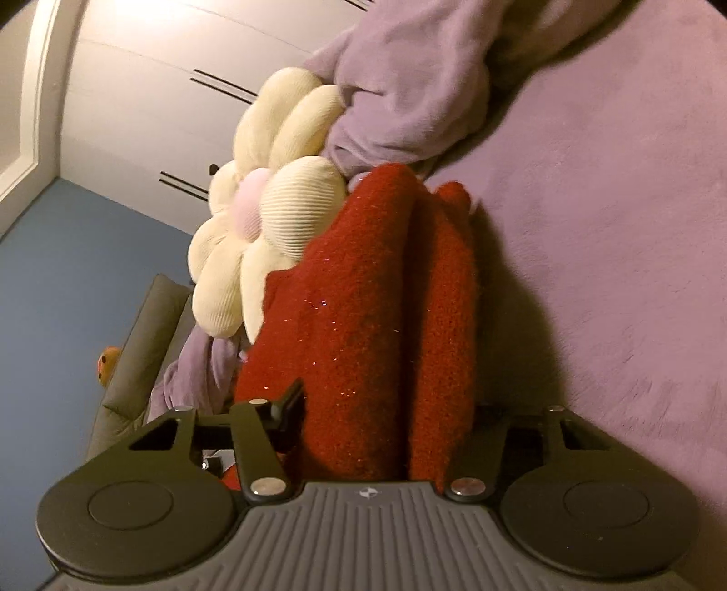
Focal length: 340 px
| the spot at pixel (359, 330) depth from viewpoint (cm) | 9.0 |
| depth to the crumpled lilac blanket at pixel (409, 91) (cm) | 25.0 |
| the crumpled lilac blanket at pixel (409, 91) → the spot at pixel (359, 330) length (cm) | 25.3 |
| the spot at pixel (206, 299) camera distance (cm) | 60.1 |
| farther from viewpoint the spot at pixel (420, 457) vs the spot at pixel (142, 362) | spot at pixel (142, 362) |
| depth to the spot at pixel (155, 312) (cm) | 162.9 |
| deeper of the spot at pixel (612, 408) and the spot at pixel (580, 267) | spot at pixel (580, 267) |
